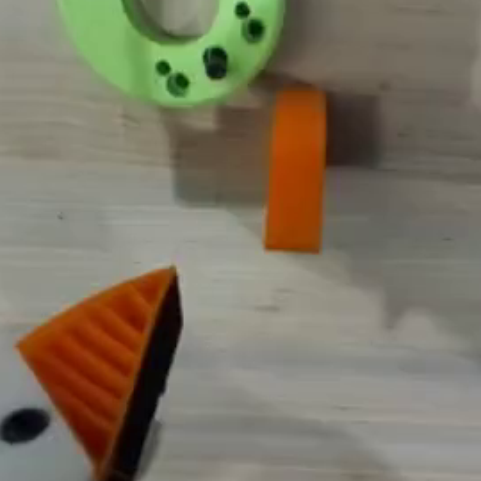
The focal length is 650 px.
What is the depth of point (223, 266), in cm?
32.7
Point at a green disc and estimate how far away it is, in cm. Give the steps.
Location: (175, 72)
Edge pixels: (66, 24), (282, 24)
Size in the image = 282 - 66 = 216 px
True size ~ 8.5 cm
Depth = focal length * true size / size in the image = 650 * 8.5 / 216 = 25.6 cm
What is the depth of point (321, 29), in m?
0.278
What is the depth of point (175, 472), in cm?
38.8
